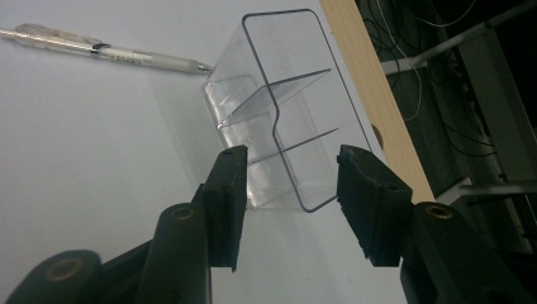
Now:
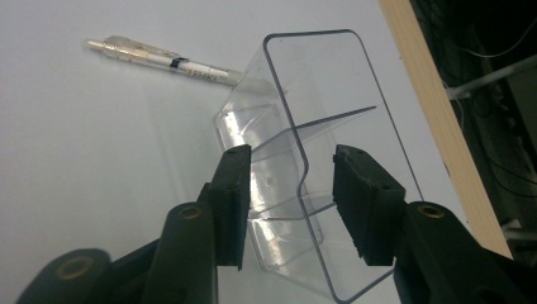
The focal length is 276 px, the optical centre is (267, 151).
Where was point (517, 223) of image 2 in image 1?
[468, 181]
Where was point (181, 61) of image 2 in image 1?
[102, 47]
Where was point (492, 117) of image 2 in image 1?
[447, 84]
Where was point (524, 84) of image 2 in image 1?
[473, 51]
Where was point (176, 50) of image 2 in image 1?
[98, 35]
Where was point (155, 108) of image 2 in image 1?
[80, 94]
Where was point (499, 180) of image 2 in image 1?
[454, 143]
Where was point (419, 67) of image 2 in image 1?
[355, 41]
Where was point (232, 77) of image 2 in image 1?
[158, 60]
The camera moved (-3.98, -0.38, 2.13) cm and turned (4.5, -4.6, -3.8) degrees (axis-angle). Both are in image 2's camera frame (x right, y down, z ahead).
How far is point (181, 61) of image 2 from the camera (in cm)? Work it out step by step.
Match in image 1: (102, 47)
Lens distortion: small
Corrected for the turn = (102, 47) rotated by (-4.5, 4.6, 3.8) degrees = (141, 66)
Parallax in x = 141 - 181 = -40 px
Pixels from centre = 141 - 267 = -126 px
Depth = (focal length × move right - pixels from centre × move ahead) / parallax = (276 × (-3.98) - (-126) × 2.13) / (-40) = (-1098.48 - (-268.38)) / (-40) = -830.1 / (-40) = 20.8 cm
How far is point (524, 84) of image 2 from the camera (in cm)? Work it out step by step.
Match in image 1: (473, 51)
Lens distortion: small
Corrected for the turn = (473, 51) rotated by (-4.5, 4.6, 3.8) degrees = (510, 84)
Parallax in x = 510 - 524 = -14 px
Pixels from centre = 510 - 267 = 243 px
Depth = (focal length × move right - pixels from centre × move ahead) / parallax = (276 × (-3.98) - 243 × 2.13) / (-14) = (-1098.48 - 517.59) / (-14) = -1616.07 / (-14) = 115.4 cm
